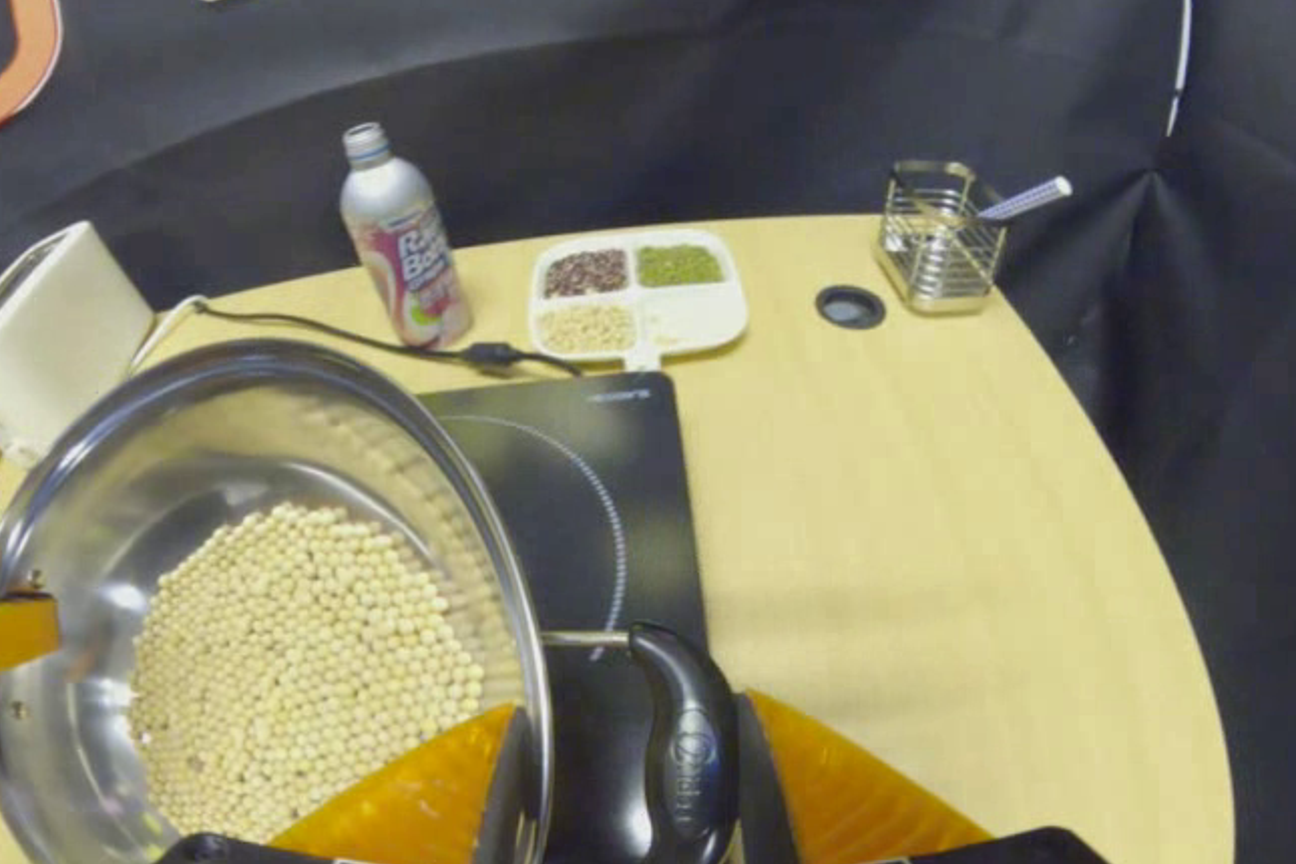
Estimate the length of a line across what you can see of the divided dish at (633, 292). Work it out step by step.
Physical span ≈ 16.1 cm
Edges: (528, 313), (744, 288)
Span in pixels = √((744 − 528)² + (313 − 288)²) = 217 px
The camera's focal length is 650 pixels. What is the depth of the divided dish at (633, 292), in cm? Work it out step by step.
Depth = focal length × physical span ÷ span in pixels = 650 × 16.1 ÷ 217 = 48.2 cm
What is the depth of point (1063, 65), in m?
0.44
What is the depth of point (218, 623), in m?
0.21
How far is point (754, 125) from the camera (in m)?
0.55
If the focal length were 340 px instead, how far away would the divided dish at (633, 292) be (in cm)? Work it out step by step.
Depth = focal length × physical span ÷ span in pixels = 340 × 16.1 ÷ 217 = 25.2 cm
